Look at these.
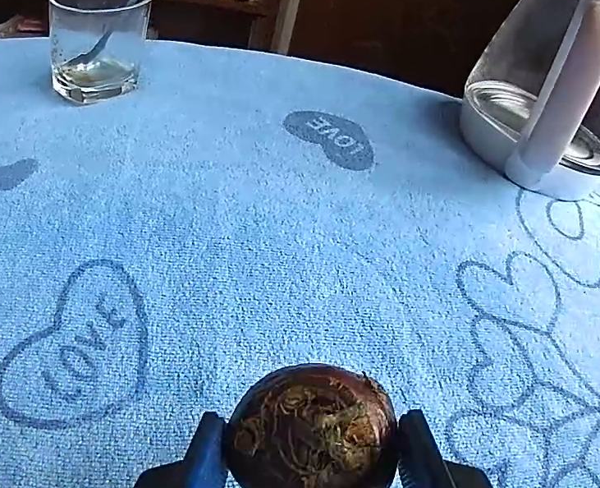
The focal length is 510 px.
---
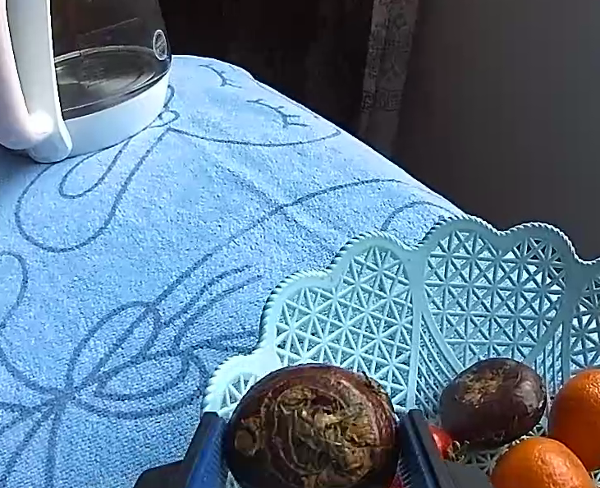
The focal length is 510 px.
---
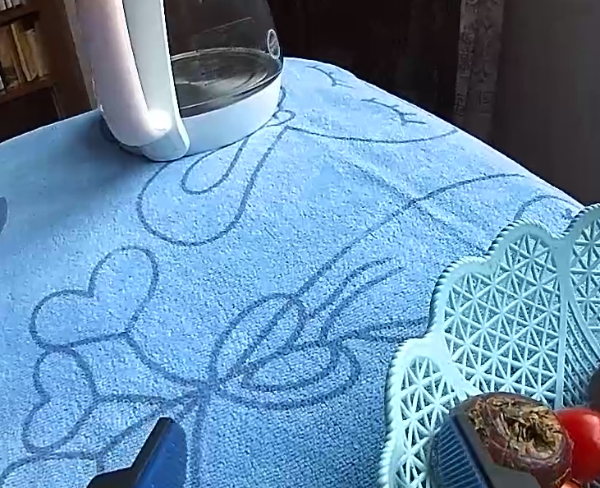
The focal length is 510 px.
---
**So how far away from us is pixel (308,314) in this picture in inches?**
8.9 in

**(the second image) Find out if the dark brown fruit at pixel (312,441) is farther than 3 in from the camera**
yes

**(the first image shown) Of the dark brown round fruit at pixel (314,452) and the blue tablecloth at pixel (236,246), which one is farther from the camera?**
the blue tablecloth

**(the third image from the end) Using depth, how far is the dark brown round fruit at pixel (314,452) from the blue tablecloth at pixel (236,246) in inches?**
5.8 in

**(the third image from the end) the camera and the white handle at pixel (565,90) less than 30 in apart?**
yes

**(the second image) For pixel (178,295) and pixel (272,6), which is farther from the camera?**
pixel (272,6)

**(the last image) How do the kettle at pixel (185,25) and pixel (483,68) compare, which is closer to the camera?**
the kettle at pixel (185,25)

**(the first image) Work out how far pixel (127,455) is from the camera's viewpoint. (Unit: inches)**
6.0 in

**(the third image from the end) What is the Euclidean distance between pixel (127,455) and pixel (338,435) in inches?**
3.4 in

